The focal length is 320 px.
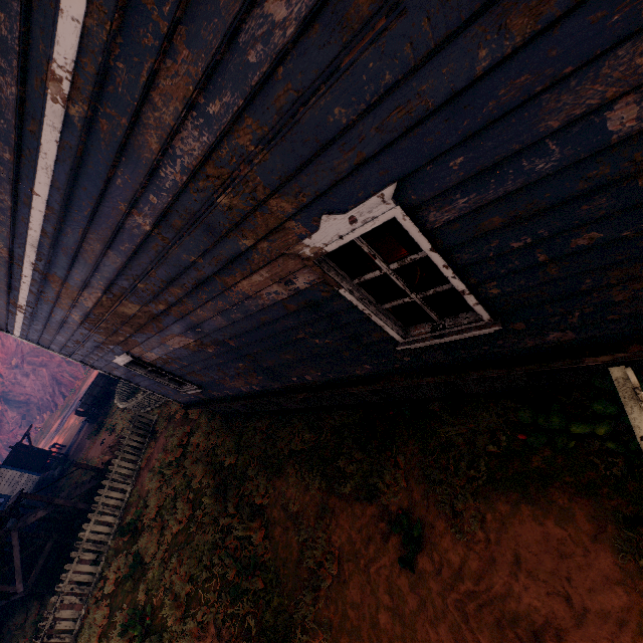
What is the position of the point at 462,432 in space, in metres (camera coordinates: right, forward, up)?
(1.92, 4.36, -1.51)

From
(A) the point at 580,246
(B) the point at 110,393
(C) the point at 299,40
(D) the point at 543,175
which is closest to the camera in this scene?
(C) the point at 299,40

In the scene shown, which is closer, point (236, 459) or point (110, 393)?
point (236, 459)

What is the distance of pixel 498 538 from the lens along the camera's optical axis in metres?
3.52

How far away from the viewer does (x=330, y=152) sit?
1878 mm

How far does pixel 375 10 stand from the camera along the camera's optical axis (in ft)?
4.36

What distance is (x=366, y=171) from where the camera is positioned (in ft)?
6.32

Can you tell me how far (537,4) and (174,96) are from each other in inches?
68.6

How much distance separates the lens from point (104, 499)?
10.7 m

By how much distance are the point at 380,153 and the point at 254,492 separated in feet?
22.8

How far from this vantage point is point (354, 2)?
1322 millimetres

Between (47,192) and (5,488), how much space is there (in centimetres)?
2656

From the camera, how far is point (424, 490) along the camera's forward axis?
174 inches

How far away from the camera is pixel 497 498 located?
3.69m

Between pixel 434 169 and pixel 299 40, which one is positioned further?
pixel 434 169

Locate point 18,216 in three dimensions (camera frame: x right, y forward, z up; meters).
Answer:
(-2.97, 3.15, 1.03)

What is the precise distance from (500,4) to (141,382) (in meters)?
8.86

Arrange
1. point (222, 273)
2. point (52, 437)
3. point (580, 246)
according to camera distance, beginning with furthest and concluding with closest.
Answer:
1. point (52, 437)
2. point (222, 273)
3. point (580, 246)

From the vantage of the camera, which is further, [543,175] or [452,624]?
[452,624]

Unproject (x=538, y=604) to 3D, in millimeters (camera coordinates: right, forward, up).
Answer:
(2045, 3037, -2672)

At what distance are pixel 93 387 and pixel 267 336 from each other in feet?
72.3

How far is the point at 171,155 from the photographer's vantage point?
2146 mm

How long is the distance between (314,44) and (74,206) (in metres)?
2.54
